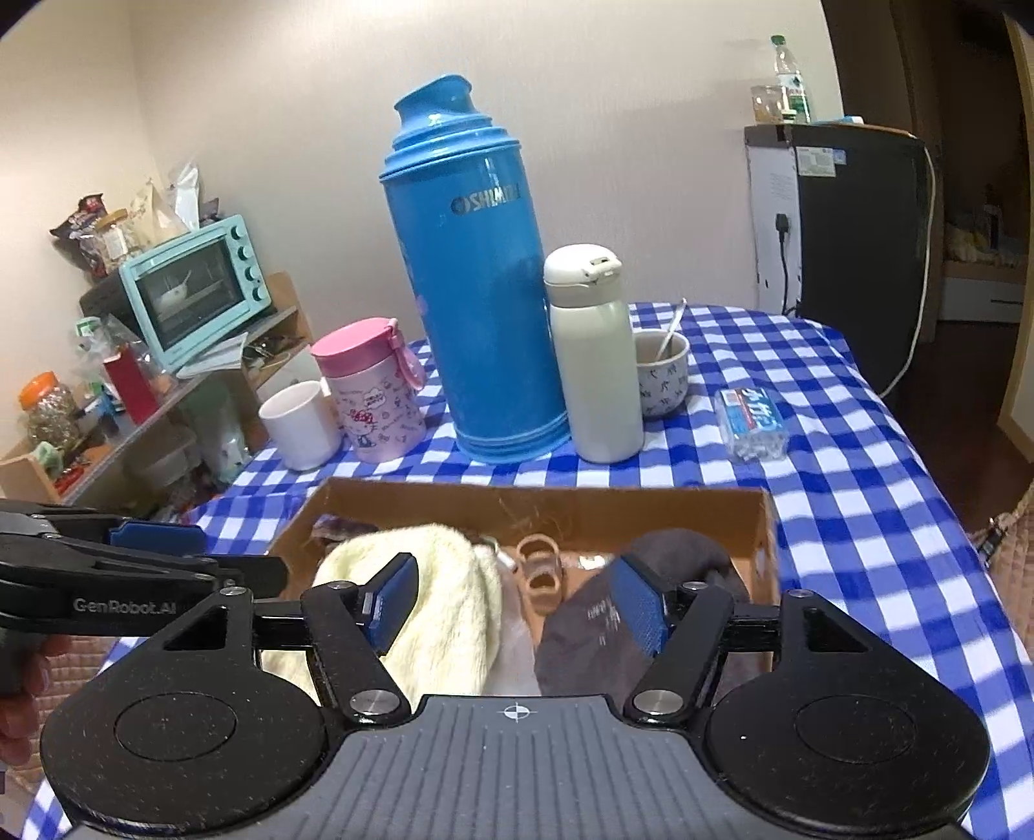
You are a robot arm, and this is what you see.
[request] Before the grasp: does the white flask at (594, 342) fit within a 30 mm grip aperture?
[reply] no
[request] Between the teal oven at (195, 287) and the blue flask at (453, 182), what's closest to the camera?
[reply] the blue flask
